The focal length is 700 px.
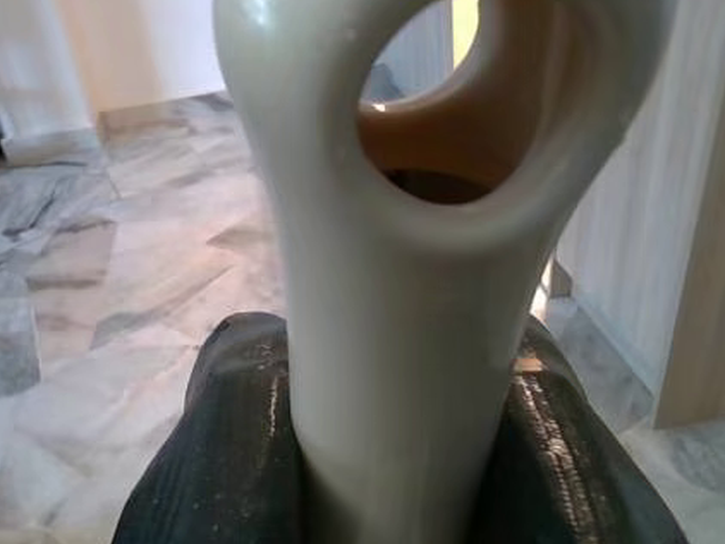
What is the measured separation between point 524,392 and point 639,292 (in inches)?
42.52

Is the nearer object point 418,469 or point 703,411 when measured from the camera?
point 418,469

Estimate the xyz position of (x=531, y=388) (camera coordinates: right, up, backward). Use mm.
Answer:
(18, -13, -76)

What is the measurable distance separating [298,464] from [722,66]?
2.960 feet

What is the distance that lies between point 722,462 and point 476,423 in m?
1.120

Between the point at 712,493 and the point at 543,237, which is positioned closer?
the point at 543,237

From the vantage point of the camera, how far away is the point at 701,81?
86.9 centimetres

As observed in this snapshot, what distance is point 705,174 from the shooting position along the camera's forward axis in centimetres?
87.5

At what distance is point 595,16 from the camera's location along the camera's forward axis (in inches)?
2.61

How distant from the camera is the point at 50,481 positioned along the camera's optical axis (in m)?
1.102

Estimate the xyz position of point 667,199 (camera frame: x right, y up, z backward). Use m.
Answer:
(0.409, 0.096, -0.969)

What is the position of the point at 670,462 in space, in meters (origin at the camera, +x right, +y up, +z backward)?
(0.449, -0.279, -1.034)

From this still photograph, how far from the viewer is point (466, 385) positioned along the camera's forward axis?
0.197 ft

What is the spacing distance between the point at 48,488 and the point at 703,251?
3.371 feet

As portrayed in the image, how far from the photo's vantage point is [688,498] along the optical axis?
97.8cm

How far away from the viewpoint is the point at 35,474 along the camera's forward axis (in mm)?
1116

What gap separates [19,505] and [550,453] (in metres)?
1.191

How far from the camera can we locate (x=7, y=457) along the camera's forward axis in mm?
1158

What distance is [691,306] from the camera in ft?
3.171
